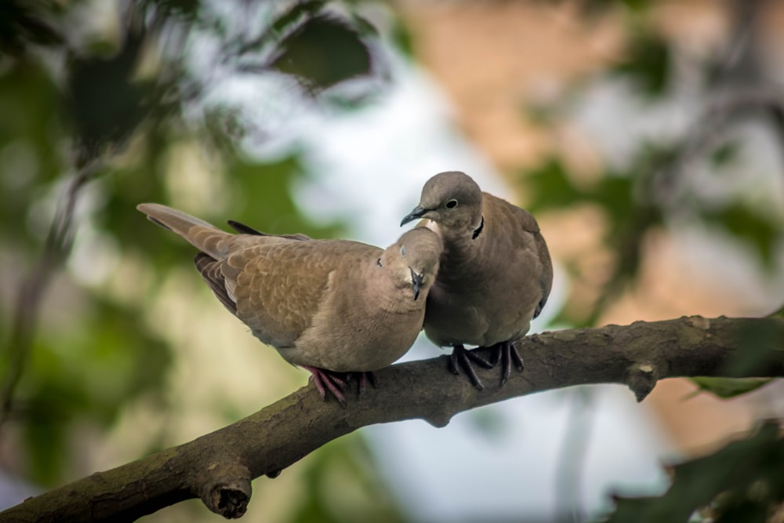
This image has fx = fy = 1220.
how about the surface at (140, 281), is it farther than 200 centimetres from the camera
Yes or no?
No.
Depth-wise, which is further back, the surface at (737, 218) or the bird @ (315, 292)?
The surface at (737, 218).
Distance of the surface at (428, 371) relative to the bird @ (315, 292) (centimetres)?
Approx. 14.0 centimetres.
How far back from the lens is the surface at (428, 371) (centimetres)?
Approx. 116.5 centimetres.
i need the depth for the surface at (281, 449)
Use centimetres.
Approx. 106.0 centimetres.
